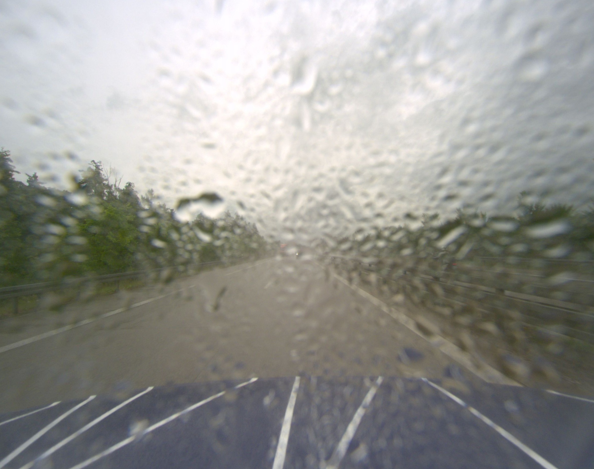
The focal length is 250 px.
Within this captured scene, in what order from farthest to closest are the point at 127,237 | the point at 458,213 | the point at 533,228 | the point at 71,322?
the point at 458,213 > the point at 533,228 > the point at 127,237 > the point at 71,322

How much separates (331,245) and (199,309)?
527 centimetres

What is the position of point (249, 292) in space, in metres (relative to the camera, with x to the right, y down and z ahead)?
(-1.94, 2.37, 9.77)

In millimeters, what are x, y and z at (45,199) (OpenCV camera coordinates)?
(-50218, -6781, 50099)

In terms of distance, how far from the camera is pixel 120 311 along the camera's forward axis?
24.1 feet

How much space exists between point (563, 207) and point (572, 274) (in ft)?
22.7

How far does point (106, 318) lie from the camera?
6.49m

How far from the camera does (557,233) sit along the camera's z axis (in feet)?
58.9

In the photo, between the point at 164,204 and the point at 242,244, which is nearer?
the point at 242,244

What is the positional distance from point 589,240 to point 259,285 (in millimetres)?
21820

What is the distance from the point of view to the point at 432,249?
34623mm

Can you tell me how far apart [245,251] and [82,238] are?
125 ft

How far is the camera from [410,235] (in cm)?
4068

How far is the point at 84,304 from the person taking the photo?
8.57 metres

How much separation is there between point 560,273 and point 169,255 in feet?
90.9

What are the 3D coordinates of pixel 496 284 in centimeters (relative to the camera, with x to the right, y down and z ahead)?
(715, 181, 866)

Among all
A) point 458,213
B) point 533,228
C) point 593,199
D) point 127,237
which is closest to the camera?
point 127,237

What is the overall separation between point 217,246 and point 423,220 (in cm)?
2897

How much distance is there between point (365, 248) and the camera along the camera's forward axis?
68257 mm

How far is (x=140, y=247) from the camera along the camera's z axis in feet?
61.6

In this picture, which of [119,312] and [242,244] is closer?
[119,312]

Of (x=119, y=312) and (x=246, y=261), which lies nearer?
(x=119, y=312)

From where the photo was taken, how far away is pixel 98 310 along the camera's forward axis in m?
7.63
